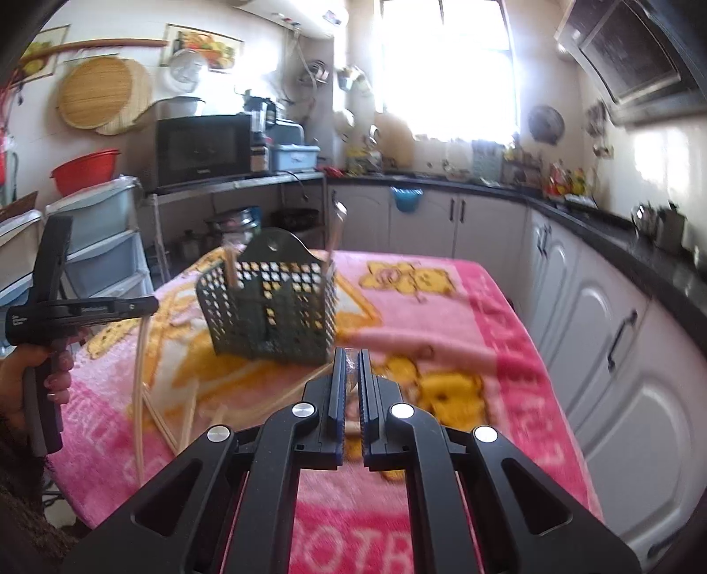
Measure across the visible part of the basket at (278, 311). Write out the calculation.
Real size ≈ 17.7 cm
Edge pixels: (261, 358), (273, 228)
Size in pixels = √((273 - 261)² + (358 - 228)²) = 131 px
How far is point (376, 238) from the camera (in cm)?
172.0
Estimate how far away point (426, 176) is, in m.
1.792
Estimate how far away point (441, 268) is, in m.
0.667
